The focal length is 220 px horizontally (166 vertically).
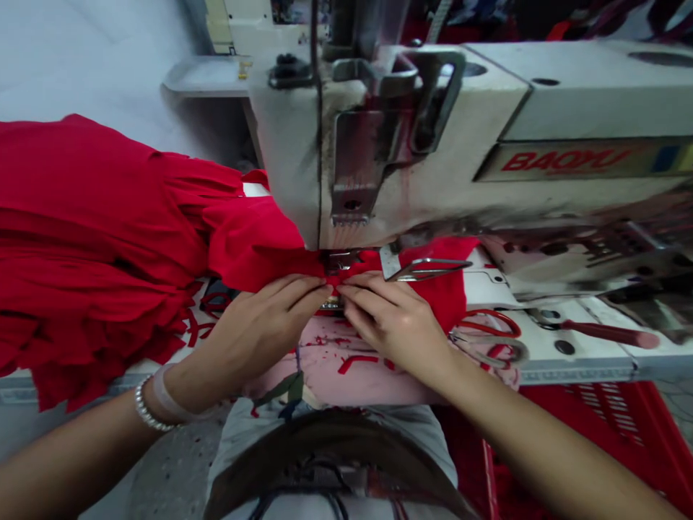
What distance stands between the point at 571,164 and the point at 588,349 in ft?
1.36

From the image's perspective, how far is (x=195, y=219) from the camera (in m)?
0.31

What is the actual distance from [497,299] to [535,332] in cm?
16.7

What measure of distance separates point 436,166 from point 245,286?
0.18 m

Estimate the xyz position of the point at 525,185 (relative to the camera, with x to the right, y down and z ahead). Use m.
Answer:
(0.078, -0.043, 0.112)

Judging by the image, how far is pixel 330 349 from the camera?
0.29 m

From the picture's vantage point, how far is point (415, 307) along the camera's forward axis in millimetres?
193

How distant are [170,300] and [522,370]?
469 millimetres

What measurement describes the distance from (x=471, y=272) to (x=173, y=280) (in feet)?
1.29

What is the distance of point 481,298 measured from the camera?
27.0cm

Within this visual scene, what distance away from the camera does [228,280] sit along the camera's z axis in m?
0.20

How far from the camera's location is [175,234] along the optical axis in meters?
0.28

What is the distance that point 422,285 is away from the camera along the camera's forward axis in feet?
0.84

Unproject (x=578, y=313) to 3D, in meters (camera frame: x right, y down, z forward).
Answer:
(0.347, 0.107, 0.388)

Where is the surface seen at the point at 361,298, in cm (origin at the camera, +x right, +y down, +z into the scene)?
(1.2, 4.6, 20.6)

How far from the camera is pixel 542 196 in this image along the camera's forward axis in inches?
4.72

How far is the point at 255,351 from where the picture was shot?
0.16 m
